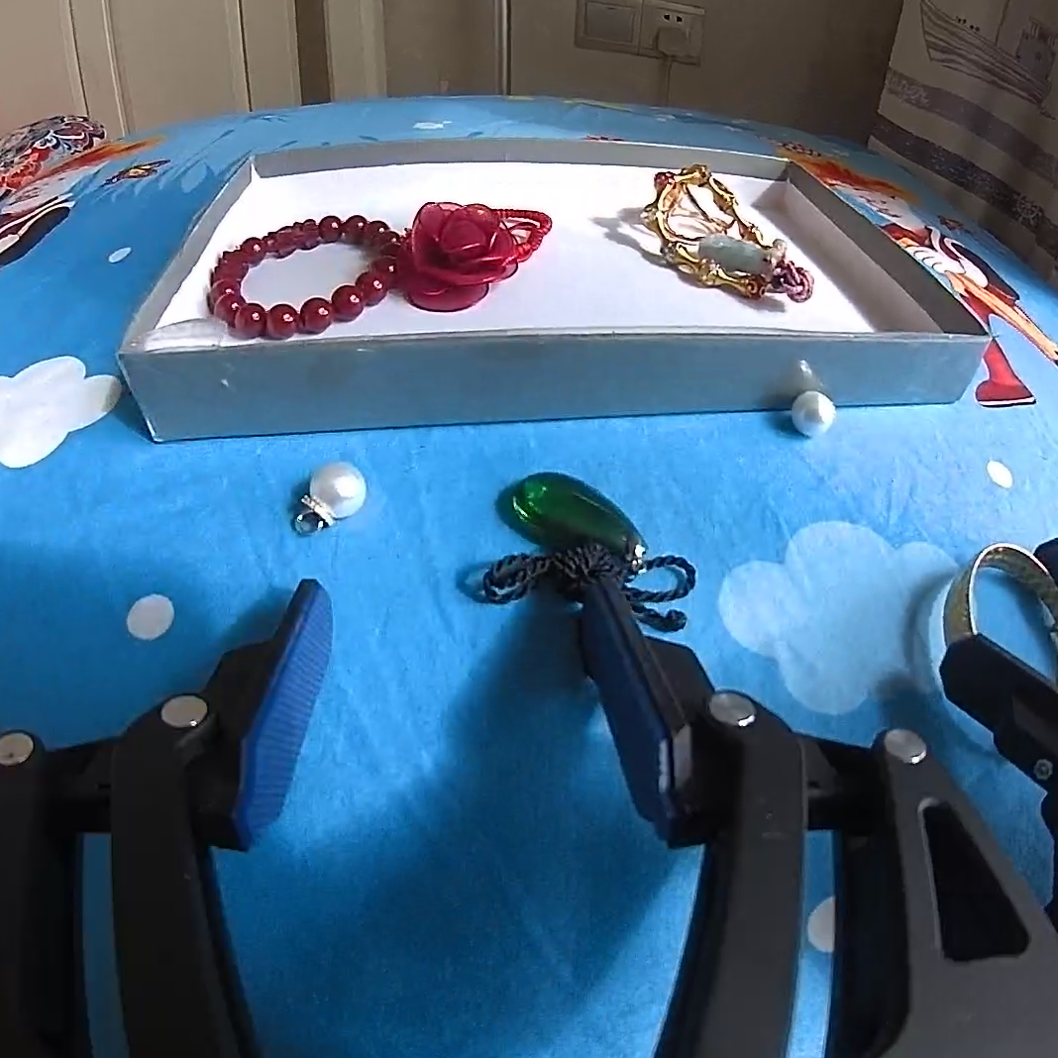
<question>If a radar at the camera scanned the scene, which of the wall socket or the green pendant would give the longer echo delay?</question>
<answer>The wall socket</answer>
<question>Leaving out the nearer of the wall socket and the green pendant to the camera, is the wall socket the one left?</question>
<answer>Yes</answer>
